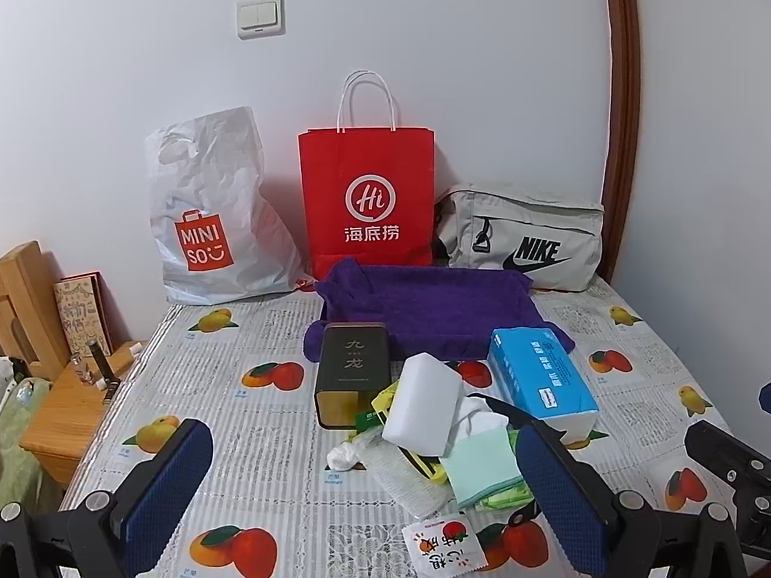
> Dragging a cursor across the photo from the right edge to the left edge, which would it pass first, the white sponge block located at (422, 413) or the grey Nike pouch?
The grey Nike pouch
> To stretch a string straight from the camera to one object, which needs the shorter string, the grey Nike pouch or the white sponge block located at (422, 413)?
The white sponge block
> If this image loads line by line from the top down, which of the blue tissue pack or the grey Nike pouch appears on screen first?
The grey Nike pouch
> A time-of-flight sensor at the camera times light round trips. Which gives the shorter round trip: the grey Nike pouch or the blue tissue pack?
The blue tissue pack
